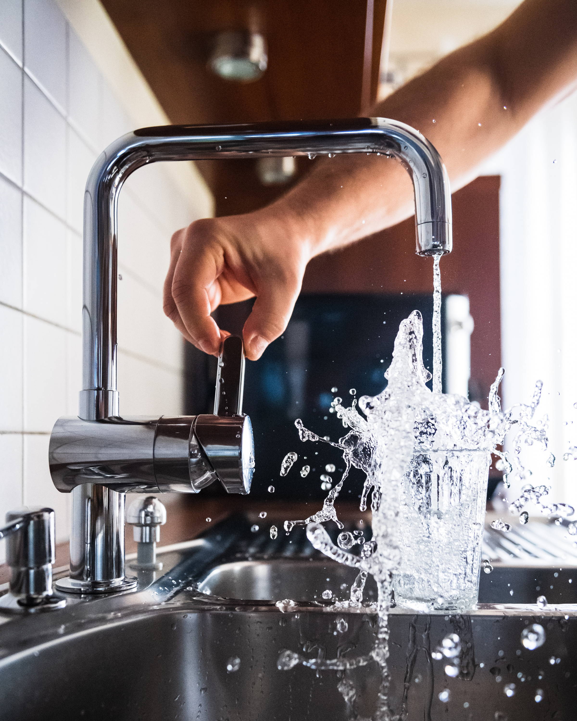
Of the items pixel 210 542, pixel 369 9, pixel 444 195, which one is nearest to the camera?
pixel 444 195

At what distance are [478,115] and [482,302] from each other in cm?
28

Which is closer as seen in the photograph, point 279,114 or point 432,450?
point 432,450

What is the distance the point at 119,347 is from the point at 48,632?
1.51ft

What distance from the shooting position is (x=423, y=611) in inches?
20.9

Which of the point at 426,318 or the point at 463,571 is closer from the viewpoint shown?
the point at 463,571

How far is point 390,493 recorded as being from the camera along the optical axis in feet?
1.78

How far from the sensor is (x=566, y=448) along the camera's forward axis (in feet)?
3.96

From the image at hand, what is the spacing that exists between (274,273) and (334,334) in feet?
1.19

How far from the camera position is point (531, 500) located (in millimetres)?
1147

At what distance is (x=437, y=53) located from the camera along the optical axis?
1.06m

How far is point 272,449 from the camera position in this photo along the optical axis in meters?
1.04

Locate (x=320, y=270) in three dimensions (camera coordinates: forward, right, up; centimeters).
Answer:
(108, 5, 14)

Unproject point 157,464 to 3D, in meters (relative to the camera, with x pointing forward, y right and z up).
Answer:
(0.50, -0.10, -0.08)

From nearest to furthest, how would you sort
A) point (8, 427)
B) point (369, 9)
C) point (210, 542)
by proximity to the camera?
point (8, 427) < point (210, 542) < point (369, 9)

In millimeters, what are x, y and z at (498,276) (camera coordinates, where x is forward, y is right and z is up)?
(1079, 336, 135)

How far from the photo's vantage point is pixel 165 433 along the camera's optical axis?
0.50m

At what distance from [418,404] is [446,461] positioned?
67 mm

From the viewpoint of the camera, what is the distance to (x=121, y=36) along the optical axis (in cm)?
93

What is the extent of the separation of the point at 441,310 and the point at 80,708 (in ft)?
2.60

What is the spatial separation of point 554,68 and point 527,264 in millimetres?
296

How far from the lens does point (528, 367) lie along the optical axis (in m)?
1.11
